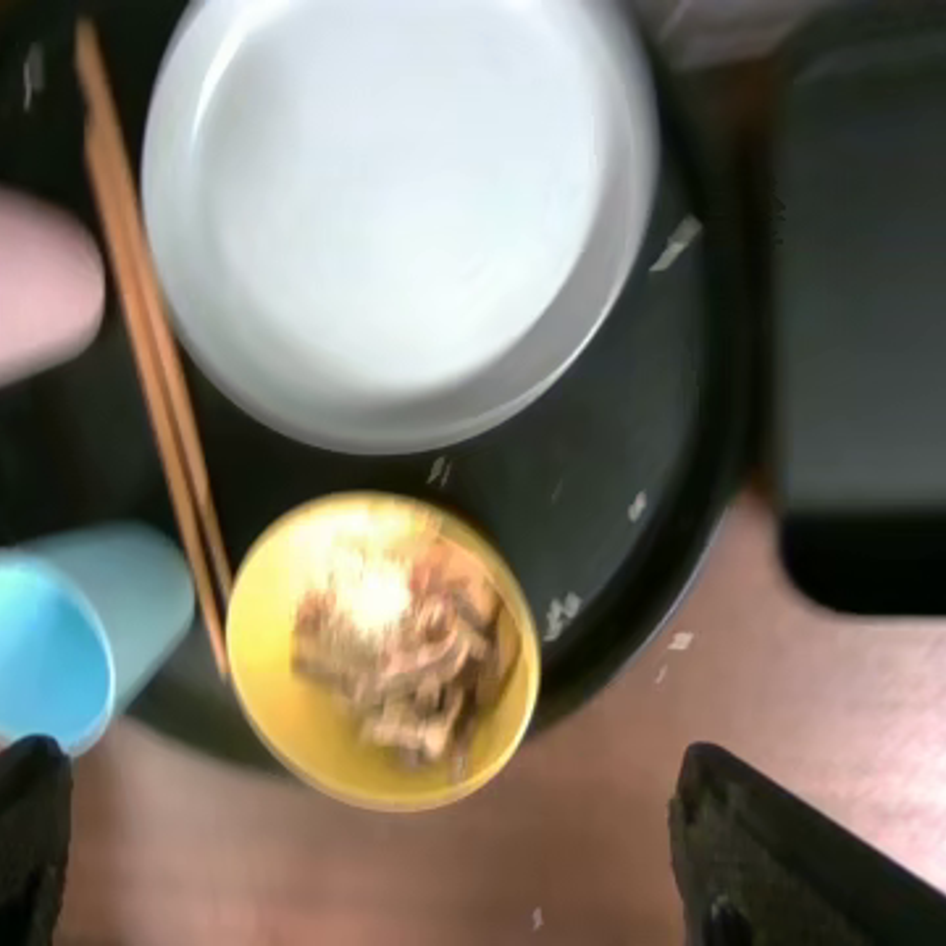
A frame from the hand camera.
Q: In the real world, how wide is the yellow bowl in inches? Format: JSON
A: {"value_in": 4.7}
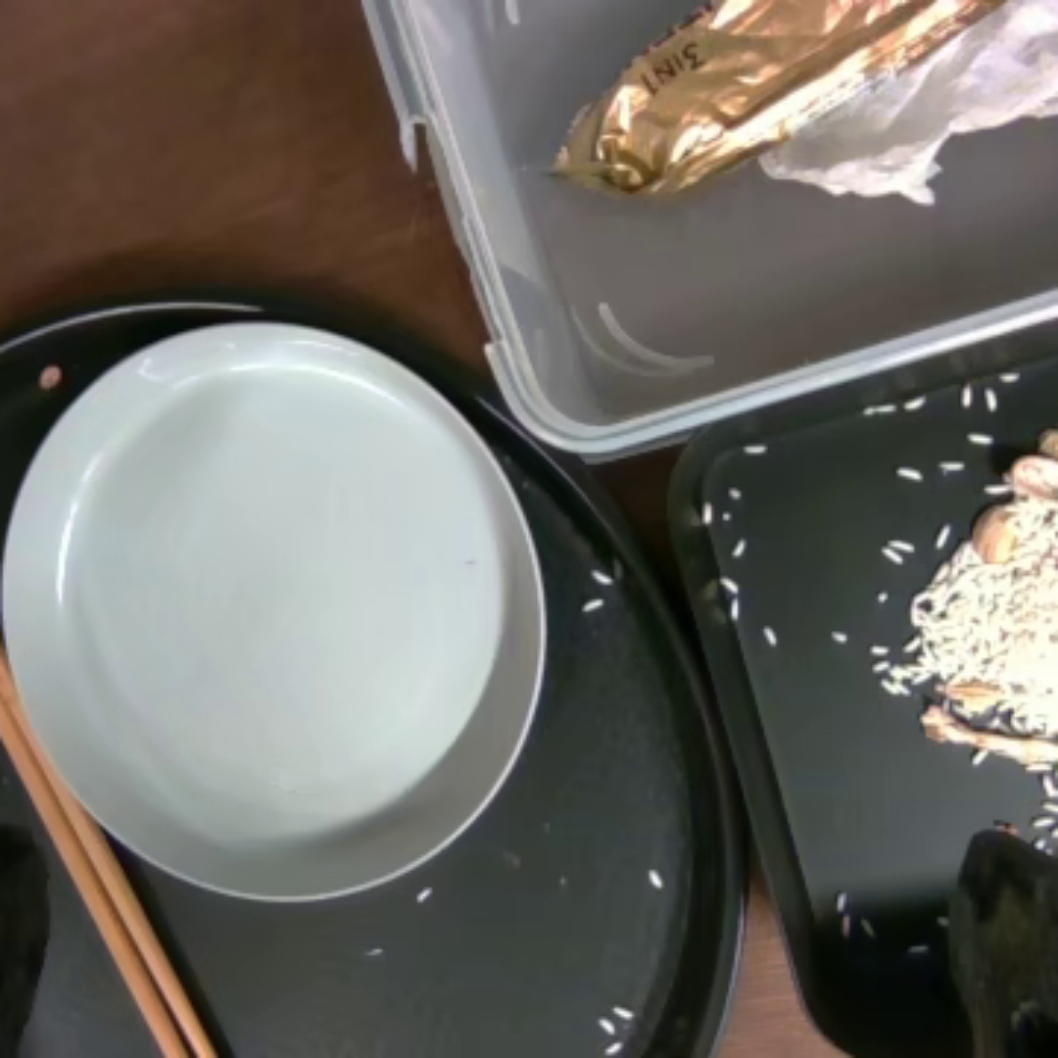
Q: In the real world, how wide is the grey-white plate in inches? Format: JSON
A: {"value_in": 7.2}
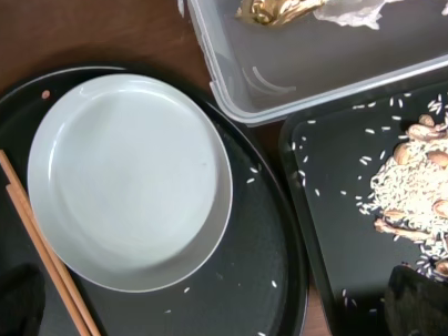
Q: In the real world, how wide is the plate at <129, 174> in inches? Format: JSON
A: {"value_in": 7.2}
